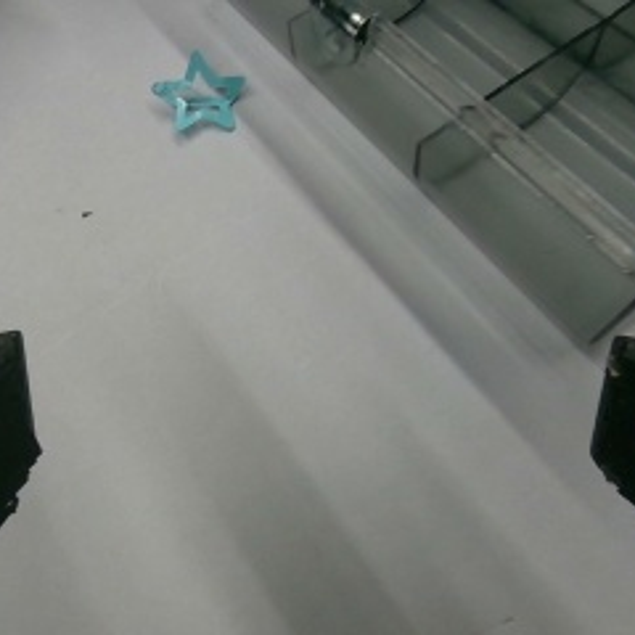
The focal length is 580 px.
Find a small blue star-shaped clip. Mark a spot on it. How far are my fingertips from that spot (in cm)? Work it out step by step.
Where the fingertips would meet: at (306, 350), depth ≈ 11.2 cm
Small blue star-shaped clip: at (202, 107), depth ≈ 19.1 cm
Forward = object depth - fingertip depth = 19.1 - 11.2 = 7.9 cm
Right of the fingertips ≈ -2.8 cm
Down from the fingertips ≈ -7.6 cm
Distance = √(forward² + right² + down²) = √(7.9² + (-2.8)² + (-7.6)²) = 11.3 cm
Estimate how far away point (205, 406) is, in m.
0.153
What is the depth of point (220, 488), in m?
0.144
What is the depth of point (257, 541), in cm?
13.7
